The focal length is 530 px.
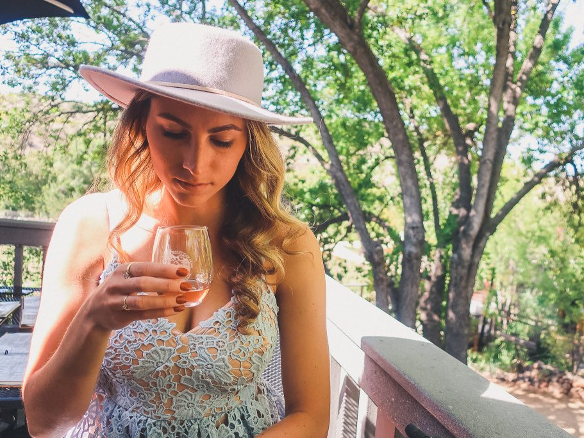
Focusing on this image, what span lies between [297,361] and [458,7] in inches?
272

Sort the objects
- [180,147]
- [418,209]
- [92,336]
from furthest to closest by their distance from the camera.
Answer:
[418,209] → [180,147] → [92,336]

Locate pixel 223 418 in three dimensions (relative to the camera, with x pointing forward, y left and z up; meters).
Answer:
(1.34, 0.17, -0.50)

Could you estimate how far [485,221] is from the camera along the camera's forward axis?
6.46 meters

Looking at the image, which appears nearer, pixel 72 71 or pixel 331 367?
pixel 331 367

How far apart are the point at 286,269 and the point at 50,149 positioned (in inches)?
284

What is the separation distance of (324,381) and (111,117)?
6.84 metres

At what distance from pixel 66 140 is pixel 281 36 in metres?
3.42

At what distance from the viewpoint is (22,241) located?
3777mm

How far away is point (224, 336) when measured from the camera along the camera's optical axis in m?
1.30

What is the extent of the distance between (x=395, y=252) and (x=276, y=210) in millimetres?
6428

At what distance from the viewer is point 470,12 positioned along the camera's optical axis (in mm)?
7088

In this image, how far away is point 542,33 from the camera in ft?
20.3

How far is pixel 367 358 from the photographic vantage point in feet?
5.50

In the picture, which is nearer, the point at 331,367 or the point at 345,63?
the point at 331,367

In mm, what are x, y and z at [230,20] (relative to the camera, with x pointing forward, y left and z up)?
(7689, 890, 2868)

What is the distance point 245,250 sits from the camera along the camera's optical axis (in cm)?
149

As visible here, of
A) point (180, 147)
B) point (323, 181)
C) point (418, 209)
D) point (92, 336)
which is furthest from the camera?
point (323, 181)

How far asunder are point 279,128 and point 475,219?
104 inches

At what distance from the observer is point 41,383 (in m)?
1.10

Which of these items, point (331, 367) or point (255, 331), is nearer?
point (255, 331)

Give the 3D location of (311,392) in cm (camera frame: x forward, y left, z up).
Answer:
(141, -5, -46)

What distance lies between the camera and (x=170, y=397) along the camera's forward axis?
4.18 feet
